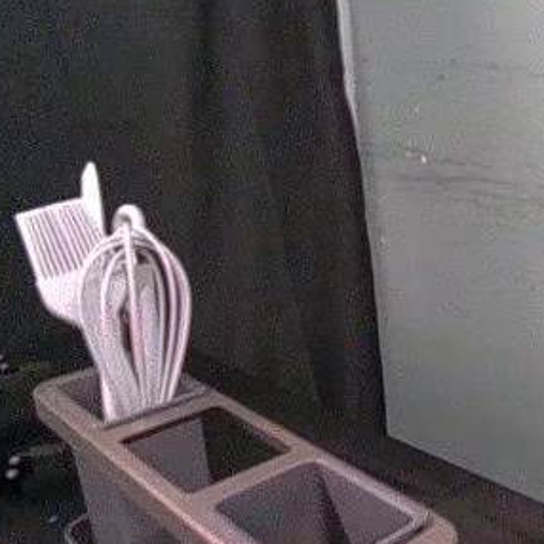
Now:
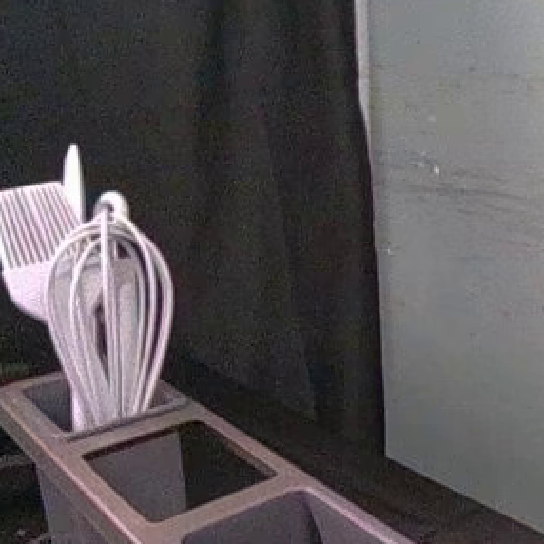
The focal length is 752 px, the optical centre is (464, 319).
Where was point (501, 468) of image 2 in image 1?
[498, 442]
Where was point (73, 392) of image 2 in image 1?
[103, 386]
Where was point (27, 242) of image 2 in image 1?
[57, 255]
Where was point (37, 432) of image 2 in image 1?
[76, 423]
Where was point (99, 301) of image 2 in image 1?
[124, 304]
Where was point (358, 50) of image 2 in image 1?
[343, 44]
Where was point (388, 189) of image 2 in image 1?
[378, 178]
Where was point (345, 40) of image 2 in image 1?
[329, 36]
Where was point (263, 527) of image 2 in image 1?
[283, 494]
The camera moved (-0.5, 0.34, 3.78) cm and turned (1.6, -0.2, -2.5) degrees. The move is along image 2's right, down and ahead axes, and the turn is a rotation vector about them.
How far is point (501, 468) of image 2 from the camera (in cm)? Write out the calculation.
In image 1: (498, 442)
Lens distortion: small
With the camera's turn undone = (498, 442) rotated by (-1.6, 0.2, 2.5) degrees = (495, 465)
Disparity in x = 495 - 501 = -6 px, too small to triangulate
Estimated depth ≈ 95.0 cm
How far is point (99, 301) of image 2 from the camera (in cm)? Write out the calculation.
In image 1: (124, 304)
Lens distortion: small
With the camera's turn undone = (124, 304) rotated by (-1.6, 0.2, 2.5) degrees = (128, 310)
Disparity in x = 128 - 99 = 29 px
Pixels from centre = 128 - 464 = -336 px
Depth = (focal length * move right - pixels from centre * move ahead) / disparity = (752 * (-0.5) - (-336) * 3.78) / 29 = (-376 - (-1270.08)) / 29 = 894.08 / 29 = 30.8 cm
